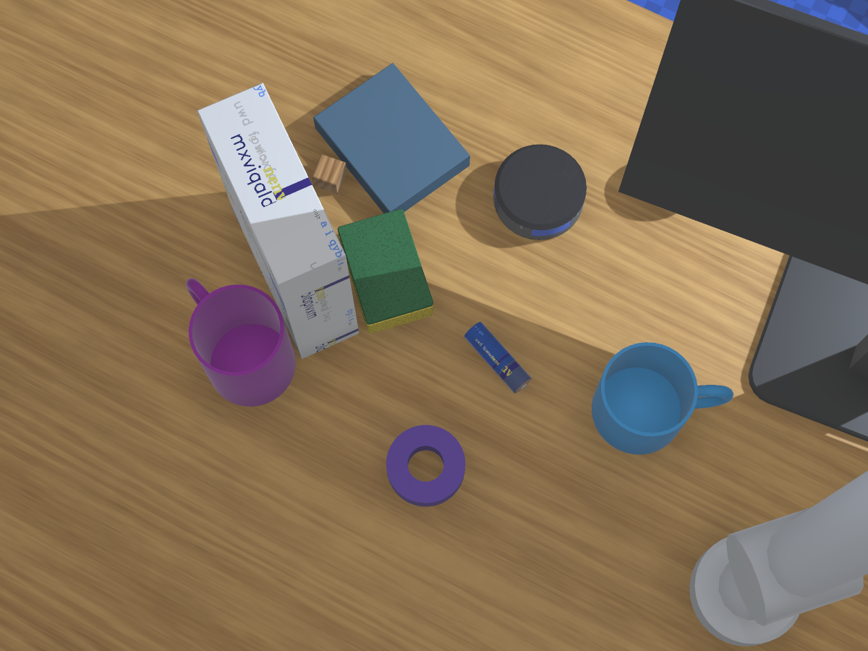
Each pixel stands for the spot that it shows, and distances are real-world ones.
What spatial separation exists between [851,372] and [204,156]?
2.078ft

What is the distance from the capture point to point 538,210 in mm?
1331

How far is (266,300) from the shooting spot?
4.057 ft

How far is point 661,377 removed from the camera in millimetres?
1318

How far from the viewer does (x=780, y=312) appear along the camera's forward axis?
1329 mm

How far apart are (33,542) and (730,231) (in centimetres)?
65.9

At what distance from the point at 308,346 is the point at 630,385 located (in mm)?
292

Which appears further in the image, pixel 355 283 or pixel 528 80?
pixel 528 80

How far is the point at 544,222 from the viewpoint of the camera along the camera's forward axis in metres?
1.328

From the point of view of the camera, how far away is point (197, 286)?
4.092ft

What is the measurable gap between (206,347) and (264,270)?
9.0 centimetres

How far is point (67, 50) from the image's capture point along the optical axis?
1416mm

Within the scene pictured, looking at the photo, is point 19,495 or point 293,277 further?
point 19,495

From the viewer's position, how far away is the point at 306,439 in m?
1.305

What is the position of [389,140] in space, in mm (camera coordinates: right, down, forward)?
(-42, -173, 1360)

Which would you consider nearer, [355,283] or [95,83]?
[355,283]

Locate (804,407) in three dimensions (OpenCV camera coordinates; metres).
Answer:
(0.332, 0.074, 1.304)
